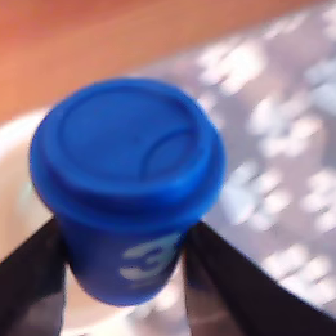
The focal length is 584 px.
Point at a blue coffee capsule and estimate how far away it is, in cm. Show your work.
Pixel: (128, 187)
Edge pixels: (57, 220), (223, 145)
Apparent size = √((223 - 57)² + (220 - 145)²) = 182 px
Actual size ≈ 3.0 cm
Depth = focal length · actual size / apparent size = 584 · 3.0 / 182 = 9.6 cm
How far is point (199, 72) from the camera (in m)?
0.327
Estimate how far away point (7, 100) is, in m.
0.323
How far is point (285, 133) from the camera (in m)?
0.316
